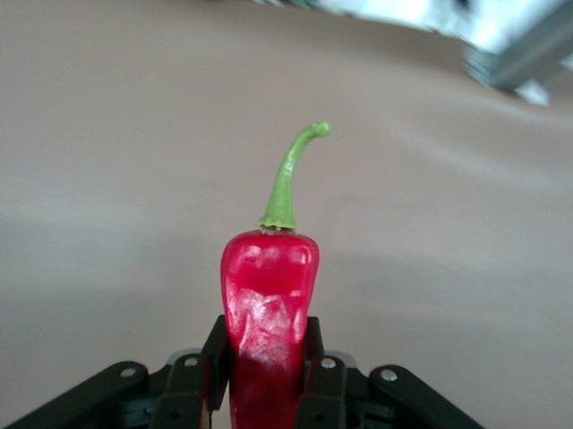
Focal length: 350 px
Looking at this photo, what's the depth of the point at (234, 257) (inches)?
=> roughly 4.9 inches
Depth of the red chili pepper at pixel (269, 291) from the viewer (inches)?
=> roughly 4.9 inches
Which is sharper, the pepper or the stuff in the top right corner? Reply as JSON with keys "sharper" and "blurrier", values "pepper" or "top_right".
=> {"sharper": "pepper", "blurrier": "top_right"}
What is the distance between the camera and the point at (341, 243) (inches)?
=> roughly 11.6 inches
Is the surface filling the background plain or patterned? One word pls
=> Plain
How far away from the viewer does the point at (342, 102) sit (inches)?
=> roughly 12.2 inches
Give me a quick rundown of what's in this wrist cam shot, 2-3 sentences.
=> A shiny red pepper with a curved green stem is held upright between two black gripper fingers. Behind it is a plain beige-grey surface. At the top right there's a bright, pale blurry area and a grey object that's hard to identify.
